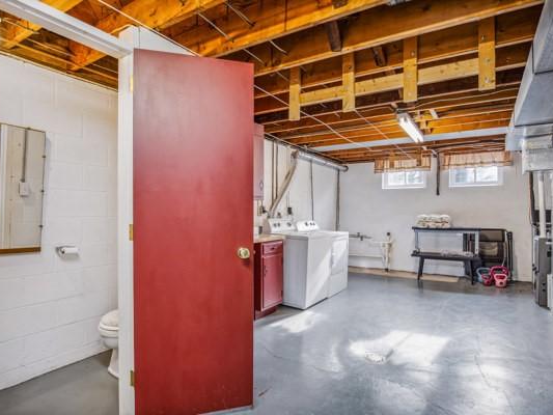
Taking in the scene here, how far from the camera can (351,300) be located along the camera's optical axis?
14.9ft

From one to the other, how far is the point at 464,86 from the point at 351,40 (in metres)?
1.42

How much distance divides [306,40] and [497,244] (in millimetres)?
5371

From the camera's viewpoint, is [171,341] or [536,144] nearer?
[171,341]

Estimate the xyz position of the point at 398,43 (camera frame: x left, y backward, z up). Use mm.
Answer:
(-1018, -2683, 1366)

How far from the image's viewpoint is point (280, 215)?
5.14 m

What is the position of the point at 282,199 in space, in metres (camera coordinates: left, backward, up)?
(-0.10, -5.35, 0.13)

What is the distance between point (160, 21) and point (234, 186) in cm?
118

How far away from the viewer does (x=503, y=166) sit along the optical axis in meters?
5.88

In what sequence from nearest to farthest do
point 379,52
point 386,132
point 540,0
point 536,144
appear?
point 540,0
point 379,52
point 536,144
point 386,132

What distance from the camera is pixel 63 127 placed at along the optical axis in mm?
2624

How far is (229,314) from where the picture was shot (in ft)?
6.64

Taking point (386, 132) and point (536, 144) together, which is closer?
point (536, 144)

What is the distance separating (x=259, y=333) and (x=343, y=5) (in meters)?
2.93

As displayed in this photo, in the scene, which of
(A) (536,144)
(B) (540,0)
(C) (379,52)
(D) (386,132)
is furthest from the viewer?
(D) (386,132)

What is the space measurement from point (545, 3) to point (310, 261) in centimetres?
316

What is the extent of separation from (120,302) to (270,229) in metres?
2.82

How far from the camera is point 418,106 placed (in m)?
3.66

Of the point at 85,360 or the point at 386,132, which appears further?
the point at 386,132

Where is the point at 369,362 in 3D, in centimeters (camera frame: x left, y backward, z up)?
(-77, -267, -129)

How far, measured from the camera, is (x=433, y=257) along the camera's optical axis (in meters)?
5.74

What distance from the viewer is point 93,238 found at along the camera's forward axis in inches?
112

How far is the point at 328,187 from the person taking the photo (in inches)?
277
